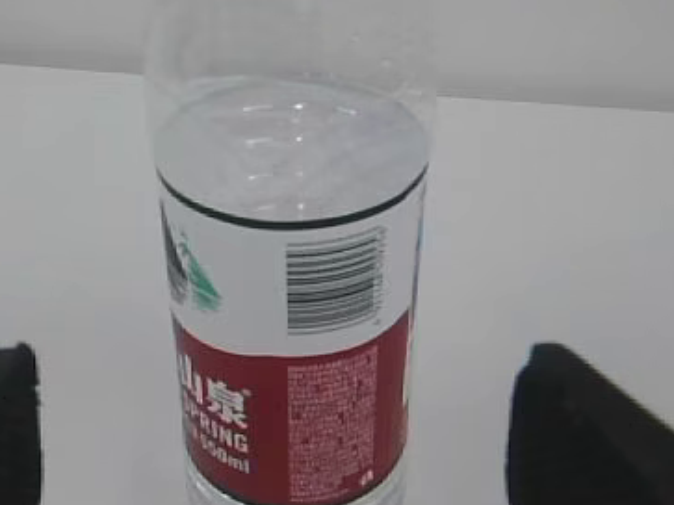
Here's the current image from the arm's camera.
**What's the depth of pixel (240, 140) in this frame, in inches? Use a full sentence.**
The camera sees pixel (240, 140) at a depth of 7 inches.

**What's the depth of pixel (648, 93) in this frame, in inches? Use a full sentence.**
The camera sees pixel (648, 93) at a depth of 20 inches.

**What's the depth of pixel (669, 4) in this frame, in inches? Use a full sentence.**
The camera sees pixel (669, 4) at a depth of 18 inches.

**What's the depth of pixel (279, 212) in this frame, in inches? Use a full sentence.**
The camera sees pixel (279, 212) at a depth of 7 inches.

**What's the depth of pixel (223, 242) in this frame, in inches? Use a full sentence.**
The camera sees pixel (223, 242) at a depth of 8 inches.

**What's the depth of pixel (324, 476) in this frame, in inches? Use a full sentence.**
The camera sees pixel (324, 476) at a depth of 9 inches.

